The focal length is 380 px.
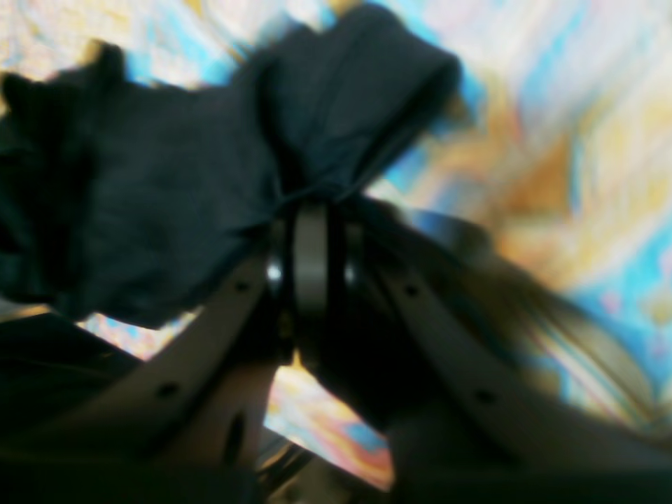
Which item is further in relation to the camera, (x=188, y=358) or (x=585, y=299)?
(x=585, y=299)

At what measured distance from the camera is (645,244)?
0.085 m

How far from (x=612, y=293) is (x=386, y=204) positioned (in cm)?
5.8

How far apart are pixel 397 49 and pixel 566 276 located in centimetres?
7.0

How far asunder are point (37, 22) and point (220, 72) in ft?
0.761

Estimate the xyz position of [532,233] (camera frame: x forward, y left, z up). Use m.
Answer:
(0.098, -0.049, 0.005)

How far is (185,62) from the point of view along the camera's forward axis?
0.559ft

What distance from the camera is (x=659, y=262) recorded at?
0.276ft

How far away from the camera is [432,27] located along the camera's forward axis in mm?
101

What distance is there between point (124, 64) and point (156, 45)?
25 mm

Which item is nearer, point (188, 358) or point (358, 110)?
point (188, 358)

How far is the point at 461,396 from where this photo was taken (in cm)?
5.7

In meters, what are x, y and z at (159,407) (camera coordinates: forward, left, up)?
(0.053, 0.025, -0.022)

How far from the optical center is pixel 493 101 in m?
0.097

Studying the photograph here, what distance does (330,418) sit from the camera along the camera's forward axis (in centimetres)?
15.6

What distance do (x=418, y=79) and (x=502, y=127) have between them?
0.024 metres

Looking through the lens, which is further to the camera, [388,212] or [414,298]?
[388,212]

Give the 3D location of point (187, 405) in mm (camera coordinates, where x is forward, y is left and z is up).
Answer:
(54, 21, -22)

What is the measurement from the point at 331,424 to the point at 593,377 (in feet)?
0.319

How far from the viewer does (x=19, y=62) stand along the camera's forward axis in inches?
12.60

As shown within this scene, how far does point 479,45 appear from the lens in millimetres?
96
